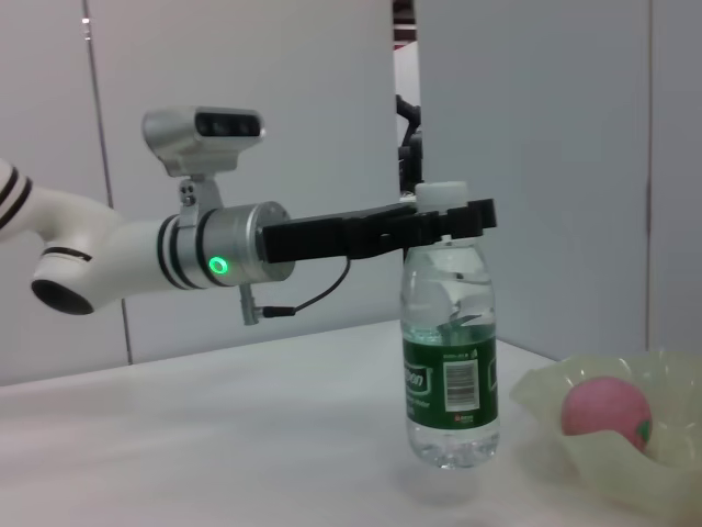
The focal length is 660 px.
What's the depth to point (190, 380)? Point (190, 380) sits about 29.4 in away.
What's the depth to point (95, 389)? Point (95, 389) sits about 28.8 in away.
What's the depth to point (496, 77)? Point (496, 77) sits about 30.4 in away.
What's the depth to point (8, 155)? Point (8, 155) sits about 29.6 in away.
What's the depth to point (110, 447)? Point (110, 447) sits about 22.8 in away.
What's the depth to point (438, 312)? Point (438, 312) sits about 16.1 in away.
